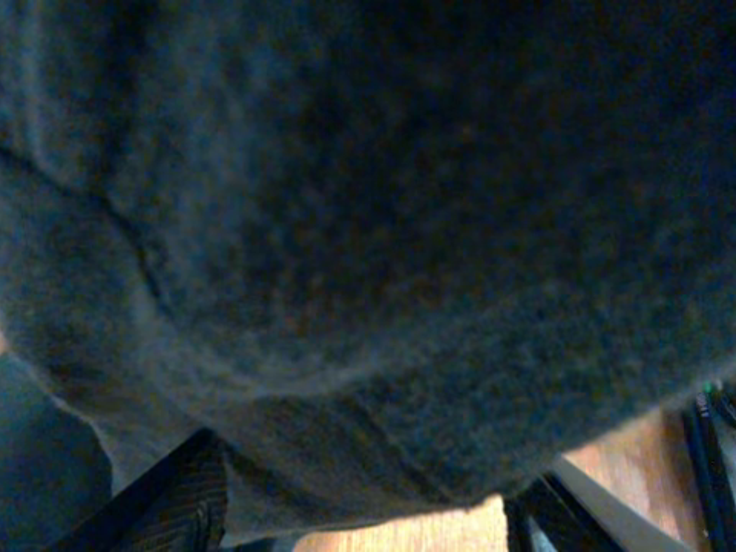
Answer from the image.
> Is the spot at (28, 189) at a shallower depth than the spot at (224, 489)?
yes
> Tell me how far into the scene the spot at (100, 270) sits, measured from the camera. A rough figure will do.
That's 78 mm.
> what depth is the spot at (5, 502) at
A rough figure will do.
About 235 mm.
> The spot at (735, 517) further away than the spot at (74, 327)?
yes
> Find the real distance, not the image one, between the spot at (100, 270) and the spot at (735, 517). A rough figure will do.
My estimate is 405 mm.
